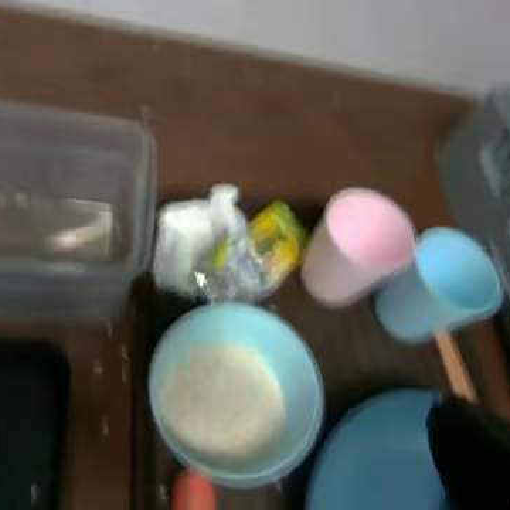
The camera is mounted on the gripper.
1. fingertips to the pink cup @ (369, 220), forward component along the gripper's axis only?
Roughly 29.0 cm
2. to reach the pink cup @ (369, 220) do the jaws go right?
Yes
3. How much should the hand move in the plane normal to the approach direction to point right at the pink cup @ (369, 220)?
Right by 12.8 cm / down by 7.1 cm
